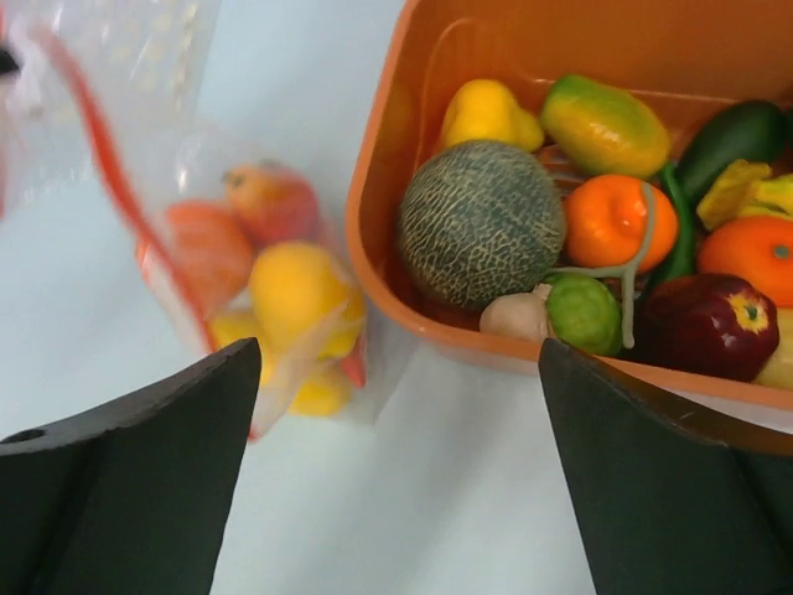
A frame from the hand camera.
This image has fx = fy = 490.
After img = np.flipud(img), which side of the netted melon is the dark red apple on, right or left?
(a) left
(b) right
b
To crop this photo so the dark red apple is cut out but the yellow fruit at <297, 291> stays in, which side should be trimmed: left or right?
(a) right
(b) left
a
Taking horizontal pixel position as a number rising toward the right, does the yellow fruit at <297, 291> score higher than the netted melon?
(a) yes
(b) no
b
